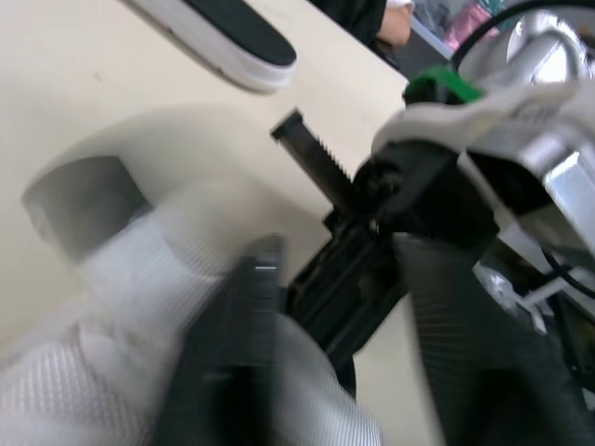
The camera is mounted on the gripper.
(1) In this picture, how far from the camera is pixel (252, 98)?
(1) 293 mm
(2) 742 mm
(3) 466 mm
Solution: (1) 293 mm
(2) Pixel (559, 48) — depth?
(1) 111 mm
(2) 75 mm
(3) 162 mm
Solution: (3) 162 mm
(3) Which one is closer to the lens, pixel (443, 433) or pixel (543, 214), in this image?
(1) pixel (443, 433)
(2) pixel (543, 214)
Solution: (1) pixel (443, 433)
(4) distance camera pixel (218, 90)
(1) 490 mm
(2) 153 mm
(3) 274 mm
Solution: (3) 274 mm
